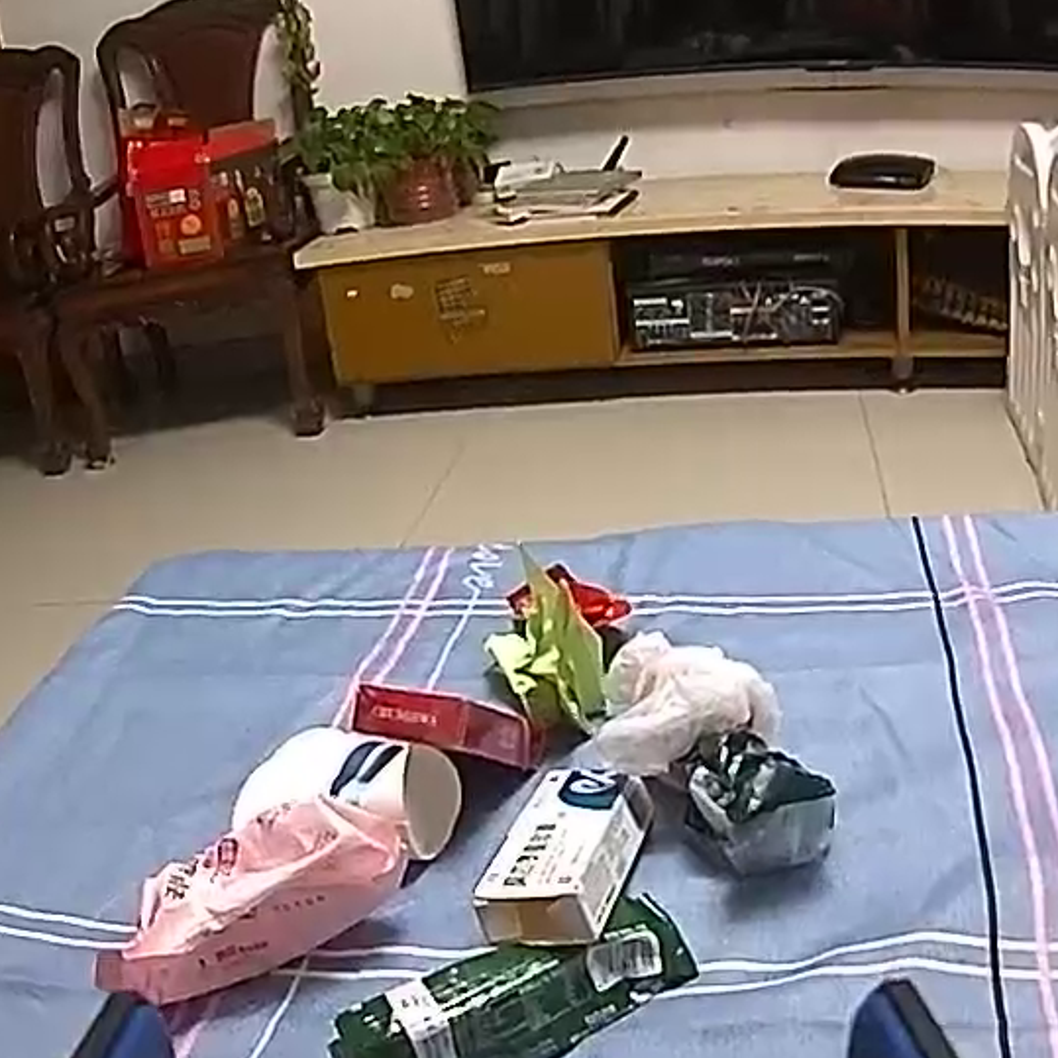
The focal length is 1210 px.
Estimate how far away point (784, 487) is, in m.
2.057
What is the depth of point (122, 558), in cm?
216.8
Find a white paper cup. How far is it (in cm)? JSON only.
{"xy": [413, 782], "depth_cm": 53.6}
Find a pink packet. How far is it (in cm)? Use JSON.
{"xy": [303, 872], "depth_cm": 47.4}
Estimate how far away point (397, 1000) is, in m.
0.417
